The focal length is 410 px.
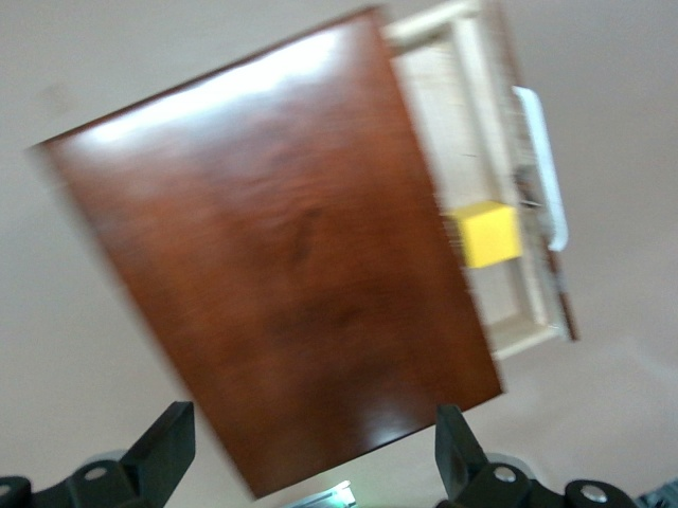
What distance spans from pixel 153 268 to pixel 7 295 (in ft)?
1.096

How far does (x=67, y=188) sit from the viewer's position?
28.8 centimetres

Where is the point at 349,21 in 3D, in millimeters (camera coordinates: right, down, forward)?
(5, -164, 282)

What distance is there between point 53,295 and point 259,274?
1.160ft

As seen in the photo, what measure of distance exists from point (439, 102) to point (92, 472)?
389mm

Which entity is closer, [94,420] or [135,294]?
[135,294]

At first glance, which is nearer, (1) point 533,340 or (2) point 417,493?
(1) point 533,340

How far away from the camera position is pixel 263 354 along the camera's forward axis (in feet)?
1.114

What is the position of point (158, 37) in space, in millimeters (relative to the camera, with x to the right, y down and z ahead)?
(-203, -244, 449)

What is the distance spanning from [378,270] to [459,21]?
215mm

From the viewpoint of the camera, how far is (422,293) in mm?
343

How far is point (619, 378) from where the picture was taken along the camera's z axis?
2.147ft

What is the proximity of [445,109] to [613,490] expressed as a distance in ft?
1.197

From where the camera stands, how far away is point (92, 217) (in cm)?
29.5

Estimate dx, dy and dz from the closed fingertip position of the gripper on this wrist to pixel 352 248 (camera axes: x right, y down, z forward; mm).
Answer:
(18, -70, 160)

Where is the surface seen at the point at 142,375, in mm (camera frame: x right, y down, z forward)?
(-271, 158, 552)

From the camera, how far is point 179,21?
1.468ft

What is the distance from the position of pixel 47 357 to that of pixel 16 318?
0.204ft

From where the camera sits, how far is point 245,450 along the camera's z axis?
36.3cm

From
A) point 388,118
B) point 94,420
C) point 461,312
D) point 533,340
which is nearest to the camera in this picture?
point 388,118

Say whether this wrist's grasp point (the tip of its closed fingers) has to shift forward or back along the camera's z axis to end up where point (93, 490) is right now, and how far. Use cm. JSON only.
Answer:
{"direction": "back", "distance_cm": 6.5}

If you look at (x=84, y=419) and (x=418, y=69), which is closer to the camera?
(x=418, y=69)

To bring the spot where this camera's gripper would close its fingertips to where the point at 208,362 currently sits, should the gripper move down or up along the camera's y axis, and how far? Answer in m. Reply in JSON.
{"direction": "down", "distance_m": 0.023}

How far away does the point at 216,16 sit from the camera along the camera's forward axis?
17.77 inches

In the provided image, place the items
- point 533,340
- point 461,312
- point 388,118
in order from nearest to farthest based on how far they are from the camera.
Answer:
point 388,118
point 461,312
point 533,340

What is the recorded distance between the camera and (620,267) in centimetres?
59.9

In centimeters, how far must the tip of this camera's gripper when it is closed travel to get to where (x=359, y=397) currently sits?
20.9
